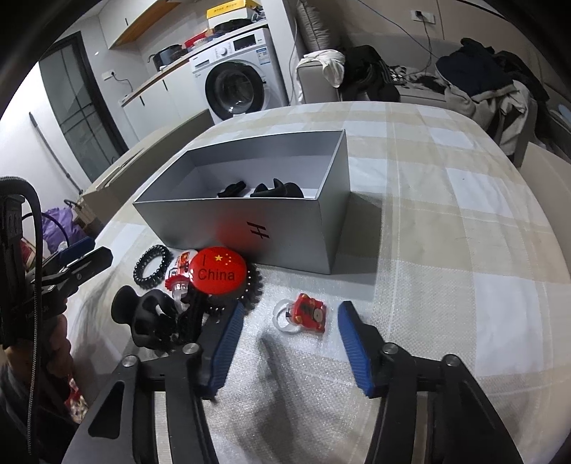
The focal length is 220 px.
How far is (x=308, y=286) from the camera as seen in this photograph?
15.0 centimetres

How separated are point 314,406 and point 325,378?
18 millimetres

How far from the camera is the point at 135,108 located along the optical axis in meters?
1.458

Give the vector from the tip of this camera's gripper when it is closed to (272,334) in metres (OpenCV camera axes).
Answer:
(-0.014, 0.019, 0.003)

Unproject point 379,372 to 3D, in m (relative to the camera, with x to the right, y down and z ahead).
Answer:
(0.032, 0.045, 0.066)

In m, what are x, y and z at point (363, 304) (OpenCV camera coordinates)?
(0.046, 0.036, 0.131)

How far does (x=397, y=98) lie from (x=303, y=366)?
1137 mm

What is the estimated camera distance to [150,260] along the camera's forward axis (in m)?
0.209

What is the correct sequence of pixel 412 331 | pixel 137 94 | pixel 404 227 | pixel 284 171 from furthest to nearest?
pixel 137 94, pixel 284 171, pixel 404 227, pixel 412 331

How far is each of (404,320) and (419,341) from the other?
1.7 centimetres

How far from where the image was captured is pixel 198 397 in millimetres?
55

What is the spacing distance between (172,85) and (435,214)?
2.013 m

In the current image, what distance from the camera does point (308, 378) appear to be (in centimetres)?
10.9

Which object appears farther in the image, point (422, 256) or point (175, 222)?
point (175, 222)

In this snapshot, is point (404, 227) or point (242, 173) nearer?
point (404, 227)

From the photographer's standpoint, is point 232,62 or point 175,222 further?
point 232,62

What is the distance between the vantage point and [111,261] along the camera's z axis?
0.480 ft

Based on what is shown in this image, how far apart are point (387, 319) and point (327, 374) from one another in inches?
1.91

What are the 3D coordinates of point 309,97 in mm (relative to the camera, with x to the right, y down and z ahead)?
(90, -770, 932)

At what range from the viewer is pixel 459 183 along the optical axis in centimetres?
18.1

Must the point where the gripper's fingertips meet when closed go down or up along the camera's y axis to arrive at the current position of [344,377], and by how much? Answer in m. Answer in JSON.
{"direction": "down", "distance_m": 0.036}

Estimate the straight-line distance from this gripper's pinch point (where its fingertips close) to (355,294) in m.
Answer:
0.042

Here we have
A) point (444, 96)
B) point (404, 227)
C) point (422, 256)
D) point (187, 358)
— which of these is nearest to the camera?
point (187, 358)

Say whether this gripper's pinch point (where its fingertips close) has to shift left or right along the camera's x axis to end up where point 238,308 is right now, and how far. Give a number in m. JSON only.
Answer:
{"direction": "left", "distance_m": 0.029}

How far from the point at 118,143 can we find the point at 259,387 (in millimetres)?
2622

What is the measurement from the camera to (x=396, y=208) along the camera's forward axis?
17.8 centimetres

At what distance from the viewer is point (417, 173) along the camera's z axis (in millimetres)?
205
